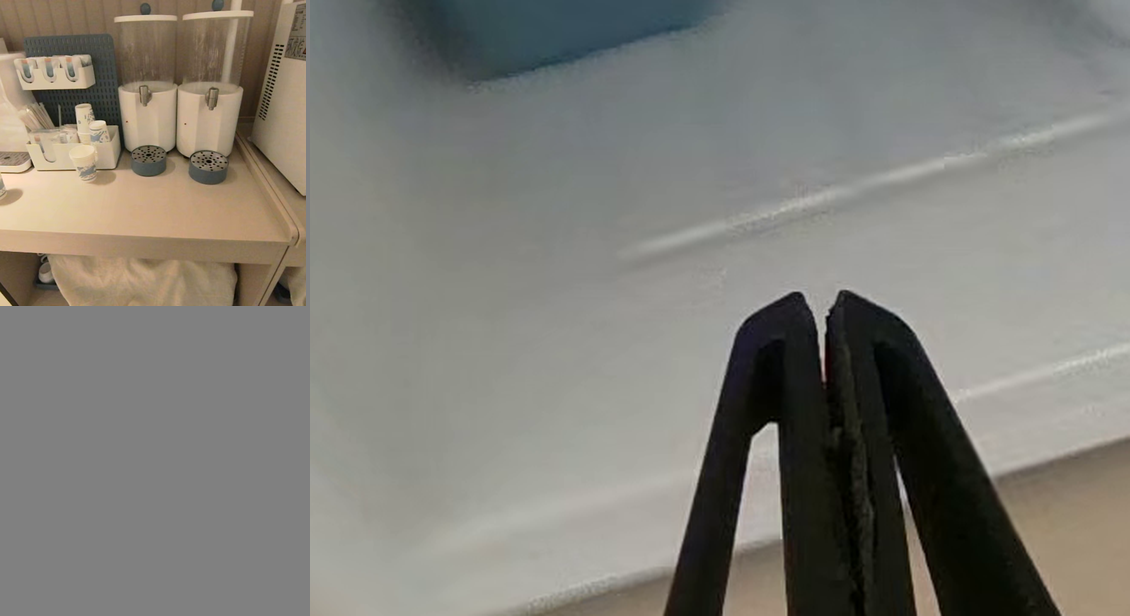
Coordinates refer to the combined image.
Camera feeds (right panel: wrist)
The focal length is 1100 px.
What's the distance to the spot at pixel (417,317) from the camera position?
Answer: 0.266 m
What's the distance to the spot at pixel (402,85) from the camera position?
Answer: 0.299 m
What's the distance to the spot at pixel (549,308) from the camera position?
Answer: 0.266 m
What's the distance to the spot at pixel (667,234) from the camera position?
Answer: 0.274 m
What's the distance to the spot at pixel (899,27) from the camera position?
Answer: 0.299 m
What's the distance to the spot at pixel (437,131) from the camera position?
Answer: 0.313 m
Say the depth of the spot at pixel (1079,226).
Answer: 0.252 m
Find the real distance, not the image one, between the spot at pixel (417,317) and the spot at pixel (899,27).
Answer: 0.145 m
